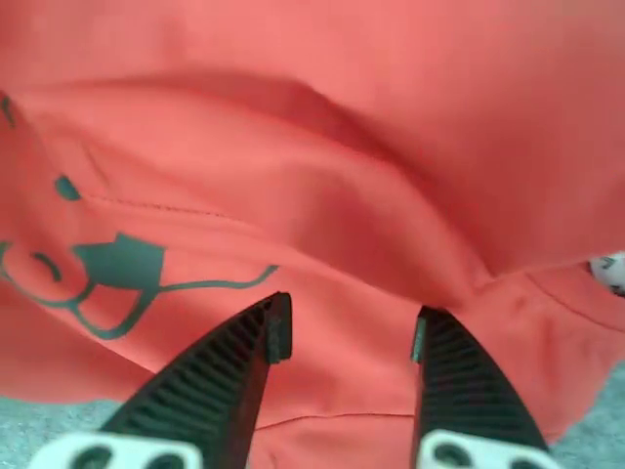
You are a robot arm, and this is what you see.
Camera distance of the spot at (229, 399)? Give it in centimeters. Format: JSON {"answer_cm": 9.1}
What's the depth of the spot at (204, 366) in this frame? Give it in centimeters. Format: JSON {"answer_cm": 9.8}
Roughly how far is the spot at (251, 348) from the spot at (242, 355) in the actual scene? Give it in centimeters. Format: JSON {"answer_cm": 0.3}
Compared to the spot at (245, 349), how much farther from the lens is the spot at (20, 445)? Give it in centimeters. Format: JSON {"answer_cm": 10.1}
